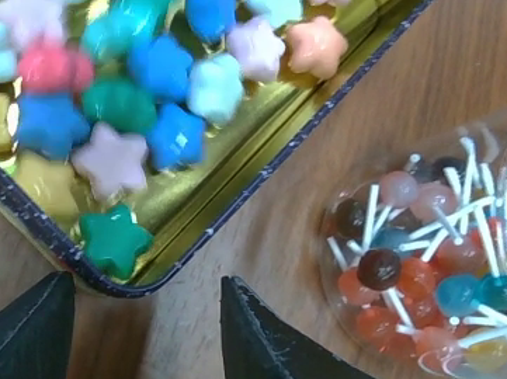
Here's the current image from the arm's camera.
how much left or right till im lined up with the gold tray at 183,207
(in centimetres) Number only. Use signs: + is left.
-1.0
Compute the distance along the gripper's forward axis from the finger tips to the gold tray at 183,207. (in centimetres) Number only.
3.7
